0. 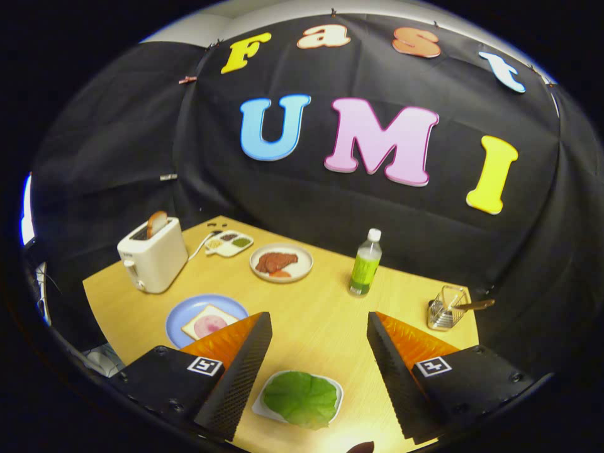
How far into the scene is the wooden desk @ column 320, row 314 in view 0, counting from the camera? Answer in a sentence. The z-distance from the camera to the wooden desk @ column 320, row 314 in view 0 is 46.0 cm.
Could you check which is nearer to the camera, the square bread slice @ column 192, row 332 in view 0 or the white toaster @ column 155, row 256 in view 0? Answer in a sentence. The square bread slice @ column 192, row 332 in view 0 and the white toaster @ column 155, row 256 in view 0 differ in depth, and the closer of them is the square bread slice.
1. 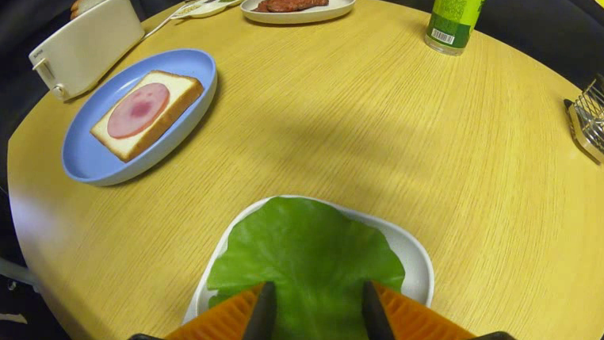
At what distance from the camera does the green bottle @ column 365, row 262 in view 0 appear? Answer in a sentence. The depth at the green bottle @ column 365, row 262 in view 0 is 47.9 cm.
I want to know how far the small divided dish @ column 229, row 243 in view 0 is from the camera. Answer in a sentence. In camera coordinates, the small divided dish @ column 229, row 243 in view 0 has a depth of 74.7 cm.
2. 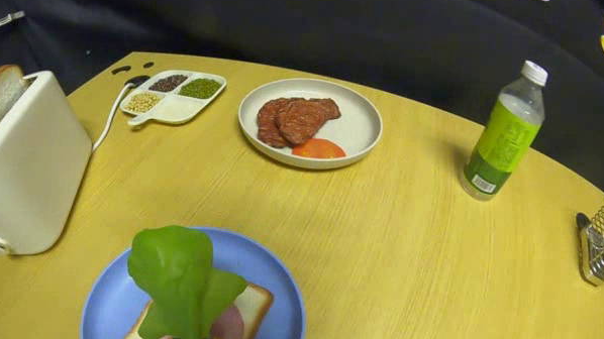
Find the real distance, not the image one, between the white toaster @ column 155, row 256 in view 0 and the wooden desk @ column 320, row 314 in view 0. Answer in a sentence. A straight line from the white toaster @ column 155, row 256 in view 0 to the wooden desk @ column 320, row 314 in view 0 would be 45.6 cm long.
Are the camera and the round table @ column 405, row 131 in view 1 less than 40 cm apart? yes
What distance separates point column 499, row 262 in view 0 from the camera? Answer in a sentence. The depth of point column 499, row 262 in view 0 is 51.7 cm.
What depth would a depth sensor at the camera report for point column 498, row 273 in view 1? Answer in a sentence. The depth at point column 498, row 273 in view 1 is 13.6 cm.
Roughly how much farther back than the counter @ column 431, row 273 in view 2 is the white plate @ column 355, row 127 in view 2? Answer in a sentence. Subtracting the depth of the counter @ column 431, row 273 in view 2 from that of the white plate @ column 355, row 127 in view 2 gives 16.5 cm.
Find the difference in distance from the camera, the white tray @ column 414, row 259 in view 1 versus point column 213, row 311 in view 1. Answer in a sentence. The additional distance from the camera to the white tray @ column 414, row 259 in view 1, beyond point column 213, row 311 in view 1, is 4.3 cm.
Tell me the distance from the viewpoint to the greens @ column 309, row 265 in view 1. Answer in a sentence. The range from the camera to the greens @ column 309, row 265 in view 1 is 14.5 cm.
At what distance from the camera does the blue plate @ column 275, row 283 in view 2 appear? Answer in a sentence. The blue plate @ column 275, row 283 in view 2 sits 28.9 cm from the camera.
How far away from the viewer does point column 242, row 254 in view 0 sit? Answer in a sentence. Point column 242, row 254 in view 0 appears at a camera distance of 70.5 cm.
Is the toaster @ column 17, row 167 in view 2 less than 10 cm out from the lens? no
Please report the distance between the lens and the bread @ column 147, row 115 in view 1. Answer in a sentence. By my estimate, the bread @ column 147, row 115 in view 1 is 21.6 cm from the camera.
